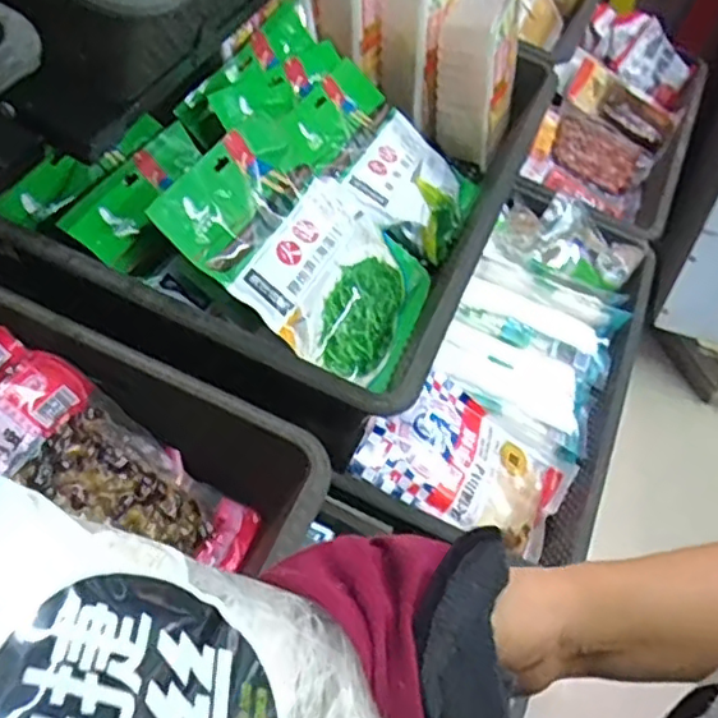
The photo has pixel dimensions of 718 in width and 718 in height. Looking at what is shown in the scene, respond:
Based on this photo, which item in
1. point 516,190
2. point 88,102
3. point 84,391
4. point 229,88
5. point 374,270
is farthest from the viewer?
point 516,190

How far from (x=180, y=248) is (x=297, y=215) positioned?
10.9 cm

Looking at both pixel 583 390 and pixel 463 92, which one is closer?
pixel 463 92

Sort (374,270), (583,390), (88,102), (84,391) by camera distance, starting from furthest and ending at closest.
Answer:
(583,390), (374,270), (84,391), (88,102)

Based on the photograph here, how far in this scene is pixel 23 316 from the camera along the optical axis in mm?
556

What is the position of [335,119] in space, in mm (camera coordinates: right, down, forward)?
(-25, -252, 789)

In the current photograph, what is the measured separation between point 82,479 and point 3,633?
32.3cm

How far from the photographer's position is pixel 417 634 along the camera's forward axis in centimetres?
27.1

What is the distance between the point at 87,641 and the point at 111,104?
0.374 meters

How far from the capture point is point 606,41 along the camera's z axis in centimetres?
136.0

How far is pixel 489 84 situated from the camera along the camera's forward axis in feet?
2.692

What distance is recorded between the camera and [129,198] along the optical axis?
63.7 cm

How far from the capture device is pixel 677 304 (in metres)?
1.693

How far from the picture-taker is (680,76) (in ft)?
4.560

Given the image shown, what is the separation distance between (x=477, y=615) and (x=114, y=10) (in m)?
0.369

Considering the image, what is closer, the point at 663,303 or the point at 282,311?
the point at 282,311

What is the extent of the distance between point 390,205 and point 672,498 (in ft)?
5.213

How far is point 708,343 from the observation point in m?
1.735

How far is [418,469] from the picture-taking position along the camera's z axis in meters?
0.798

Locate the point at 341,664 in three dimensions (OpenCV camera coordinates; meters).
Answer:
(-0.006, 0.113, 0.274)

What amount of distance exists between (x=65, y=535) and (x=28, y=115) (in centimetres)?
35.6

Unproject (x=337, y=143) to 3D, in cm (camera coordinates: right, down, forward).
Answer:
(-2.2, -22.2, 77.2)
